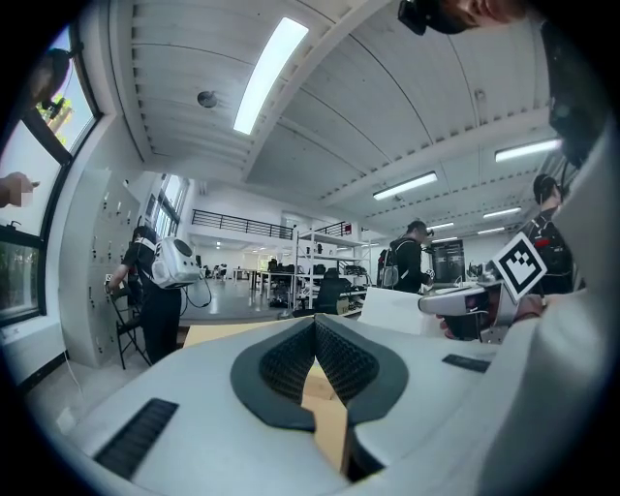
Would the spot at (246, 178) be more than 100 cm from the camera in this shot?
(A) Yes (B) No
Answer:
(A) Yes
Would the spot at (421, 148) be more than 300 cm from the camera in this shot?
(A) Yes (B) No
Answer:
(B) No
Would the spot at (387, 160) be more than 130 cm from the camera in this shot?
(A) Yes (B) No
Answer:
(A) Yes
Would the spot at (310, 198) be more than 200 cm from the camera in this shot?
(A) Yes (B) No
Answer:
(A) Yes
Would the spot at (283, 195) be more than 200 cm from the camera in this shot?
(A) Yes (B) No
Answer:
(A) Yes
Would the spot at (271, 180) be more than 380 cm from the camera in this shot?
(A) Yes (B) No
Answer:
(B) No
